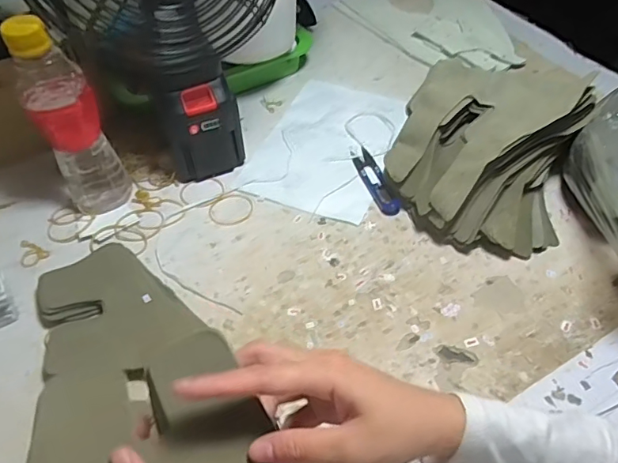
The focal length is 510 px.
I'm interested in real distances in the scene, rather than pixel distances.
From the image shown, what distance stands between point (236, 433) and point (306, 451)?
43mm

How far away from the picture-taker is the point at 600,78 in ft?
2.067

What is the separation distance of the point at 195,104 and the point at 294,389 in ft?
1.063

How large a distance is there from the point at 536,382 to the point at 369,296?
0.153 m

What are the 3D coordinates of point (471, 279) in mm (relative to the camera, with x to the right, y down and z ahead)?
(148, 44, 460)

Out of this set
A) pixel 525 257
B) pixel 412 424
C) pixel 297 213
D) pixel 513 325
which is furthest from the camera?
pixel 297 213

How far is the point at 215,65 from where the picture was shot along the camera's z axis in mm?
501

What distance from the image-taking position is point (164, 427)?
28.0 cm

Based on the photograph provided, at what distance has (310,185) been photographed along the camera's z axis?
55.1 centimetres

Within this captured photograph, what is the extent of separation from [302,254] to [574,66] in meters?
0.461

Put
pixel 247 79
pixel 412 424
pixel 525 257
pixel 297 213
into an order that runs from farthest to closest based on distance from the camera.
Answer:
1. pixel 247 79
2. pixel 297 213
3. pixel 525 257
4. pixel 412 424

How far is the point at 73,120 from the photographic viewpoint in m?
0.458

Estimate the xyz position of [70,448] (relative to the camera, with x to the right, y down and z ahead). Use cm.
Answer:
(-13.0, 11.8, 27.8)

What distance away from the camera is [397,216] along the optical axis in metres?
0.514

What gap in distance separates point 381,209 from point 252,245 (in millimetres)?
134

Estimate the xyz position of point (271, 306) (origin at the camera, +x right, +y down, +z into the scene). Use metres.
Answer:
(-0.033, 0.067, 0.453)

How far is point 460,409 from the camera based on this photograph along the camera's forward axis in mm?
277

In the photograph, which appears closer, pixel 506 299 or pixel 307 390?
pixel 307 390

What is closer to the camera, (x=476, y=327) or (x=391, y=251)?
(x=476, y=327)

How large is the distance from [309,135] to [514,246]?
0.265m

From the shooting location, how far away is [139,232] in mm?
513

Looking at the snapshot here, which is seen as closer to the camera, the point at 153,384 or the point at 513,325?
the point at 153,384

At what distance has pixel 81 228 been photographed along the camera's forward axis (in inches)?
20.33
